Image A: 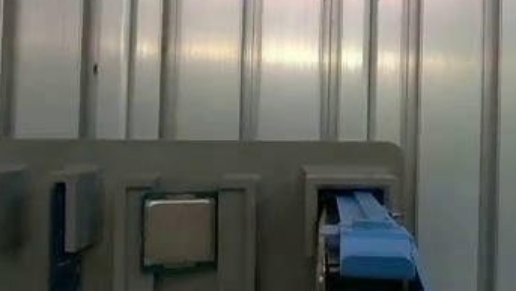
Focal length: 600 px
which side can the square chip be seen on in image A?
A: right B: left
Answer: B
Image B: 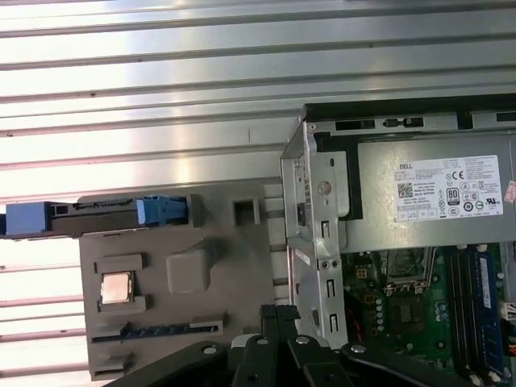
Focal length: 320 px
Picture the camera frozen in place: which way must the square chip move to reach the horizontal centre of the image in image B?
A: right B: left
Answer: B
